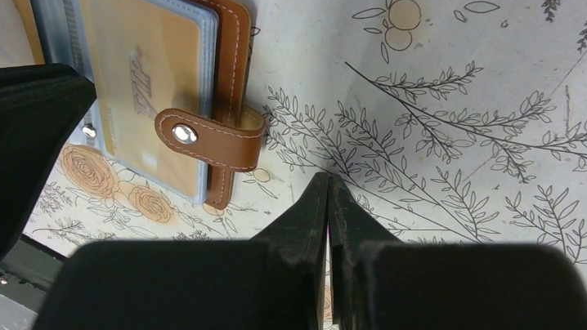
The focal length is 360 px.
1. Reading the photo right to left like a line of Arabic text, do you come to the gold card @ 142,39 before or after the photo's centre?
after
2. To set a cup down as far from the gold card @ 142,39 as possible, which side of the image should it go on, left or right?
right
